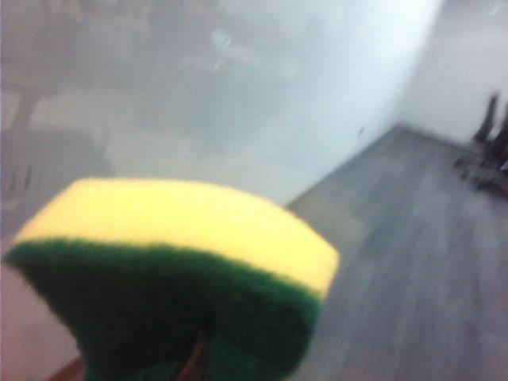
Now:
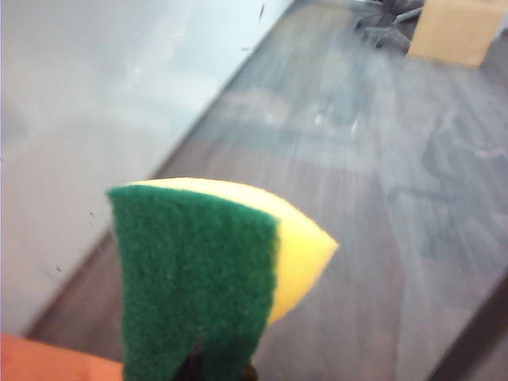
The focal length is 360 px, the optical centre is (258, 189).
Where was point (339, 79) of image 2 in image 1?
[433, 211]
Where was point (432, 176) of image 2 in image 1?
out of view
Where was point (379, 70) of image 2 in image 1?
[480, 212]
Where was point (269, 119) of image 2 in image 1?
[349, 235]
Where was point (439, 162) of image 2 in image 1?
out of view
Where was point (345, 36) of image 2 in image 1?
[443, 170]
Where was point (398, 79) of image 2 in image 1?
[501, 227]
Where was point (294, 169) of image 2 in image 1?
[369, 300]
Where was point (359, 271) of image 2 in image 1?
out of view
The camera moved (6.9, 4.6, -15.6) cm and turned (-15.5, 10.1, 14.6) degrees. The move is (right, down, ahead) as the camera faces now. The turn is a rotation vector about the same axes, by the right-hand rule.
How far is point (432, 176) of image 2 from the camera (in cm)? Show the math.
In image 1: out of view, so can't triangulate
Depth by eye ≈ 205.1 cm
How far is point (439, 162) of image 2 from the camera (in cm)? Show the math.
In image 1: out of view, so can't triangulate
Depth by eye ≈ 218.8 cm
